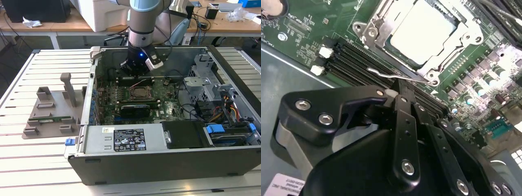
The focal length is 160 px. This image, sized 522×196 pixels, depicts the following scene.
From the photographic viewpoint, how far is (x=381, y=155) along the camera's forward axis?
0.07 m

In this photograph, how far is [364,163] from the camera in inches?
2.60

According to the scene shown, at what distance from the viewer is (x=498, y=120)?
0.20 meters

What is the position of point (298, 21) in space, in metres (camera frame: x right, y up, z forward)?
(-0.081, 0.066, 0.141)

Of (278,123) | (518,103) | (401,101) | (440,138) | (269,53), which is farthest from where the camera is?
(518,103)

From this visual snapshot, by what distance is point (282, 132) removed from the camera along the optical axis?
0.238ft

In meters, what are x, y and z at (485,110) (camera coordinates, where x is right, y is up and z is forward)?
(0.117, -0.017, 0.198)

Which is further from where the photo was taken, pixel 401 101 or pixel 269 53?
pixel 269 53

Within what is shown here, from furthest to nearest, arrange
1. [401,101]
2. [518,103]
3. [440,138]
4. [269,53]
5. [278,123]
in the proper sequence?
1. [518,103]
2. [269,53]
3. [401,101]
4. [440,138]
5. [278,123]

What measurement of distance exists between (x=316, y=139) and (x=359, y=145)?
0.02 m

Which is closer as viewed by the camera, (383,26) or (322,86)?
(383,26)

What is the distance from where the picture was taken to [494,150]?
0.20m

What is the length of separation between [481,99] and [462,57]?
2.48 inches

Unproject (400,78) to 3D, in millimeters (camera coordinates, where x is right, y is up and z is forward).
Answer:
(10, 18, 159)

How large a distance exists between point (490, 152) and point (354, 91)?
0.20 metres

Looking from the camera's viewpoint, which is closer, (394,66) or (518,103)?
(394,66)

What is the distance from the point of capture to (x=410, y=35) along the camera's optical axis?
0.14 meters

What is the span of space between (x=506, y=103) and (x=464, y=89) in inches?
2.34

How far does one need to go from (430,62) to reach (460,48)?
0.098 ft

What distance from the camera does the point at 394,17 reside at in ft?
0.43

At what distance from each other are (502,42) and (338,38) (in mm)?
153

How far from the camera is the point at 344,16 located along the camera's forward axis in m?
0.14

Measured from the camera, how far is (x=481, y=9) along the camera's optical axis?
134 mm
